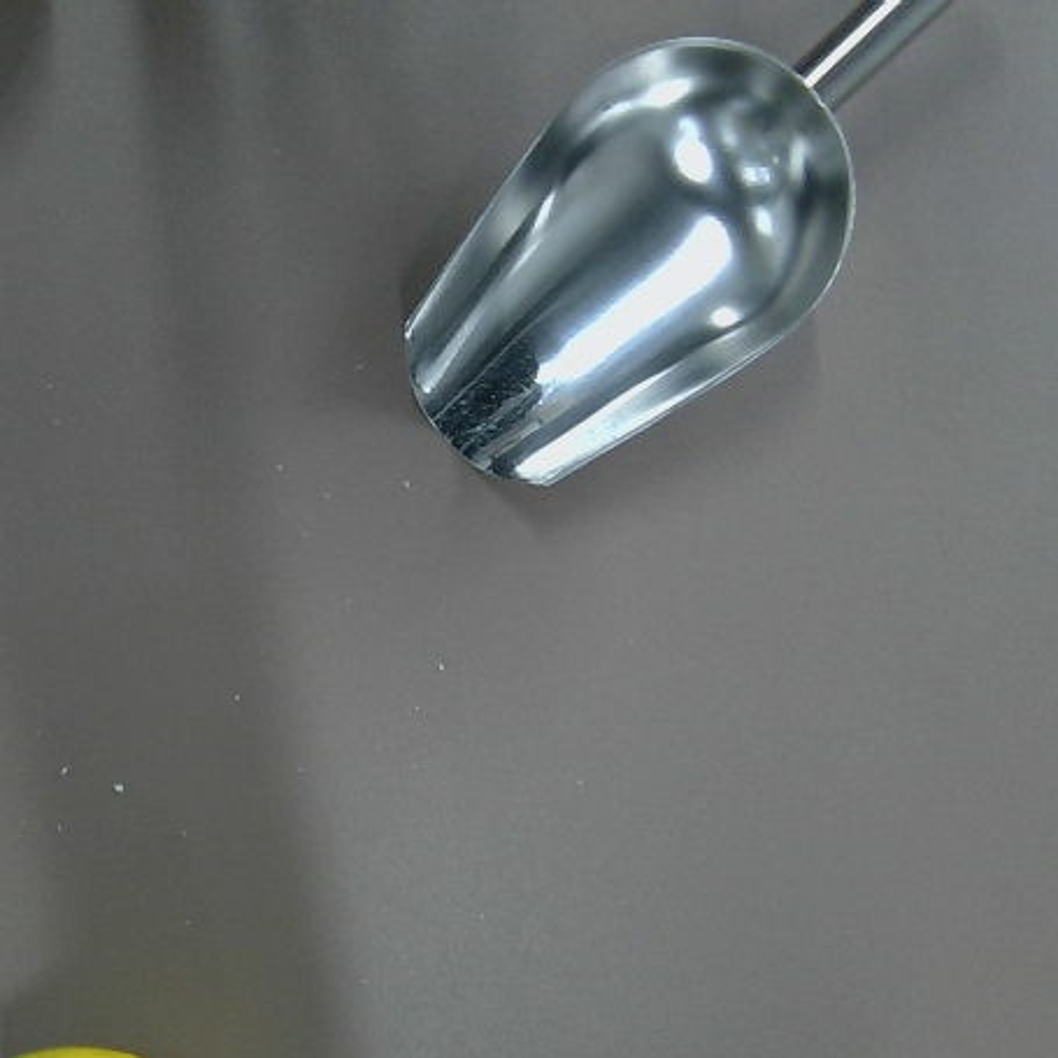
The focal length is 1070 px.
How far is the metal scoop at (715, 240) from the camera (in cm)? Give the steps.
Actual size: about 9.7 cm
Edges: (576, 101), (798, 323)
Apparent size = sqrt((798 - 576)^2 + (323 - 101)^2) = 314 px
Depth = focal length * actual size / apparent size = 1070 * 9.7 / 314 = 33.1 cm
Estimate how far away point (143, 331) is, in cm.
36.6
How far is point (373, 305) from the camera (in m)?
0.365
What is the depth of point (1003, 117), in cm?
36.0
